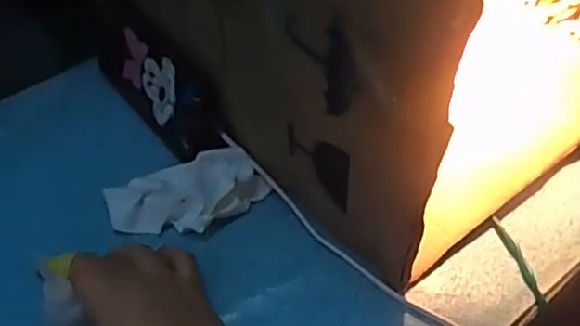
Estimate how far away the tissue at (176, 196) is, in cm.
45.3
